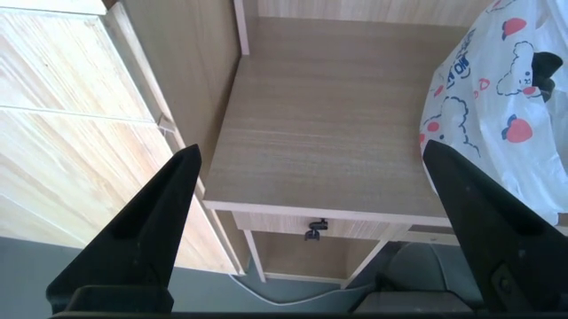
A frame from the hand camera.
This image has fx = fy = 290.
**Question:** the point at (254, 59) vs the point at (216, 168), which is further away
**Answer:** the point at (254, 59)

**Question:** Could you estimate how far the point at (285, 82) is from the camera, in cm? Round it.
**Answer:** 55 centimetres

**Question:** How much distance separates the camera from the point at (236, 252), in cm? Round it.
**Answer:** 85 centimetres

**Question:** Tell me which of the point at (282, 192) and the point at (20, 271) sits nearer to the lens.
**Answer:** the point at (282, 192)

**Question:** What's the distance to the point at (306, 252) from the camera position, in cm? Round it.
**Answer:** 99 centimetres

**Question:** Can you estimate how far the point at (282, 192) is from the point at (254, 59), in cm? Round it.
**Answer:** 31 centimetres

